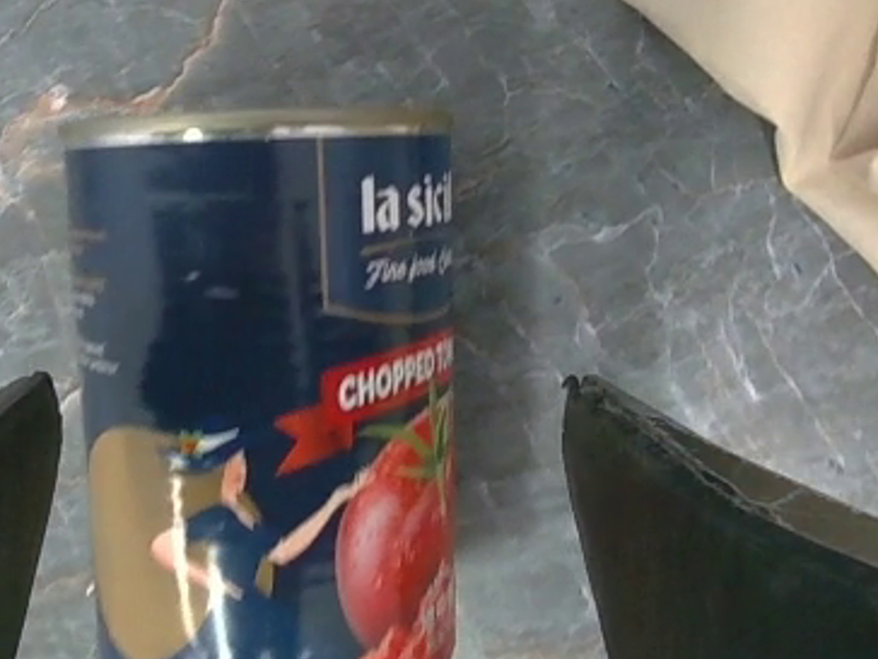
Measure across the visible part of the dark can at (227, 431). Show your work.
True size ≈ 6.6 cm
Endpoints: (86, 438), (452, 421)
Size in pixels = √((452 − 86)² + (438 − 421)²) = 366 px
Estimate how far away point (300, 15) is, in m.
0.214
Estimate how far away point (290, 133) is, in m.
0.147
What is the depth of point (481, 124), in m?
0.206
